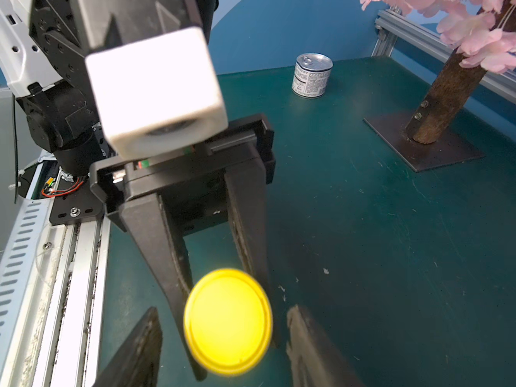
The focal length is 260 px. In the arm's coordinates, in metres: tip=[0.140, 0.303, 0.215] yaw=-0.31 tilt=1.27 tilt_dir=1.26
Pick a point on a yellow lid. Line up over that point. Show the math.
Yellow lid: at (227, 321)
Going straight down, the gripper lands at: (221, 325)
Offset right in the picture ≈ 0.002 m
Offset up in the picture ≈ 0.001 m
Picture right, in the arm's axes = (cos(yaw), sin(yaw)) = (cos(-0.31), sin(-0.31)) = (0.952, -0.305)
Picture up, in the arm's axes = (-sin(yaw), cos(yaw)) = (0.305, 0.952)
Move = offset right · picture right + offset up · picture up = 0.002 · (0.952, -0.305) + 0.001 · (0.305, 0.952) = (0.002, 0.000) m
Goal = tip + move = (0.140, 0.303) + (0.002, 0.000) = (0.142, 0.303) m
Length of the move = √(0.002² + 0.000²) = 0.002 m
Lined up to begin with (within 0.02 m)? 0.002 < 0.02, so yes
